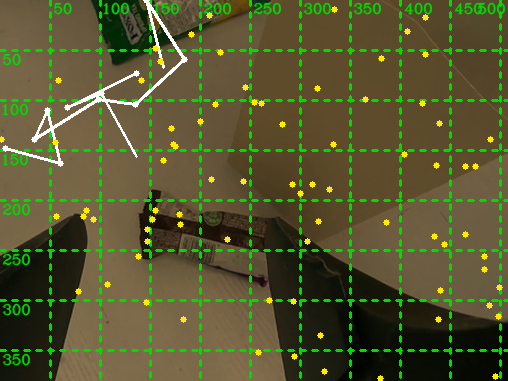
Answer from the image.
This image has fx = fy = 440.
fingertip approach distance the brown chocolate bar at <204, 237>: 11.3 cm.
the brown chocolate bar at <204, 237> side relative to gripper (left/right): Right.
